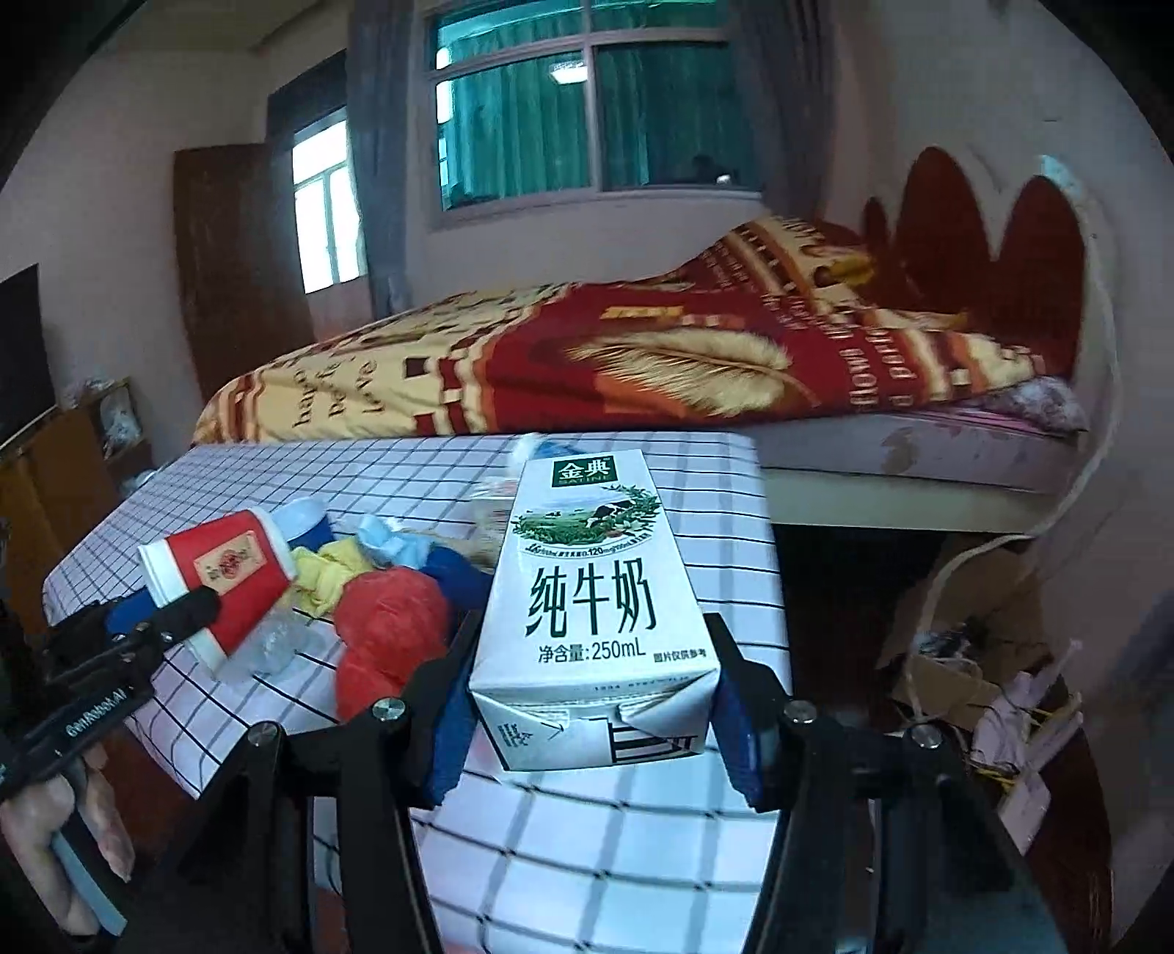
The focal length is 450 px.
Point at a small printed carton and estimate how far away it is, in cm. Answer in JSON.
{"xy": [596, 664], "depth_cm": 9.1}
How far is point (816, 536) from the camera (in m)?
1.046
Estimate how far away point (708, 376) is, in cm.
56.1
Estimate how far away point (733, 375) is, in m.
0.555
